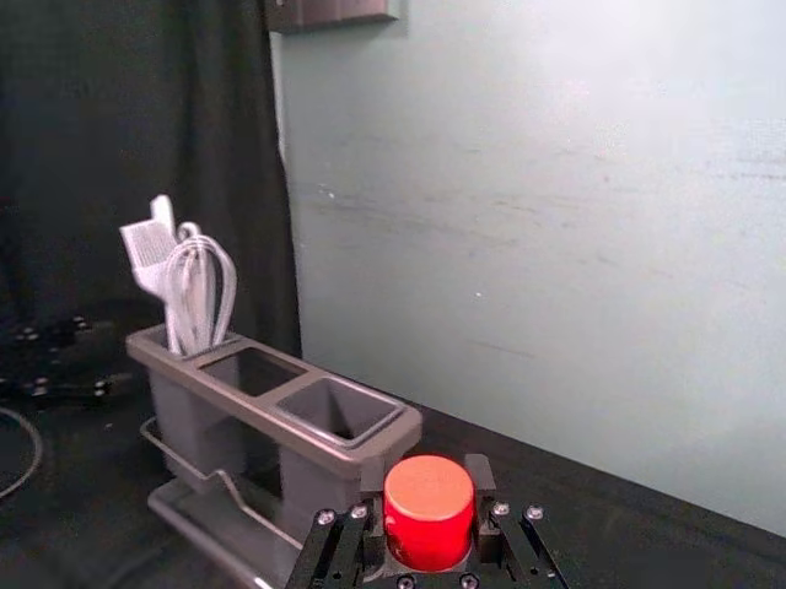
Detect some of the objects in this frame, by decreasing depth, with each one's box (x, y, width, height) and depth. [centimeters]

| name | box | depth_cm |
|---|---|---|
| black curtain | [0, 0, 300, 353] | 78.3 |
| white spatula | [150, 194, 26, 42] | 36.6 |
| gray utensil holder | [126, 326, 295, 214] | 31.6 |

